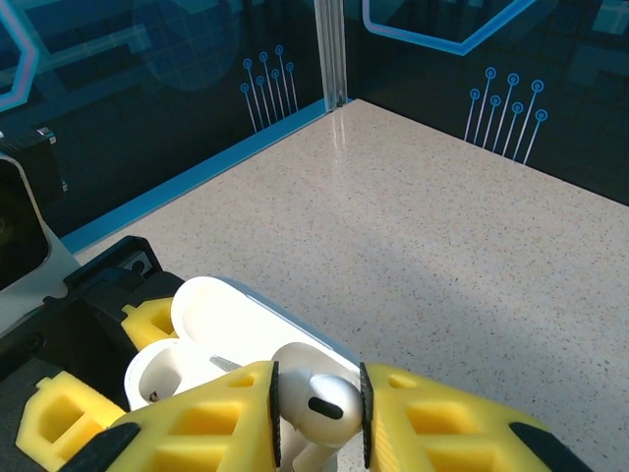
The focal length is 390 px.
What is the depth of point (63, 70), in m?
0.53
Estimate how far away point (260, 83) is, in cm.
74.6
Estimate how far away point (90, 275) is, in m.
0.15
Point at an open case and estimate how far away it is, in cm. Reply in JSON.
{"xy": [231, 329], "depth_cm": 10.2}
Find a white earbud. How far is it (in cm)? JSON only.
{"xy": [316, 403], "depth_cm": 8.4}
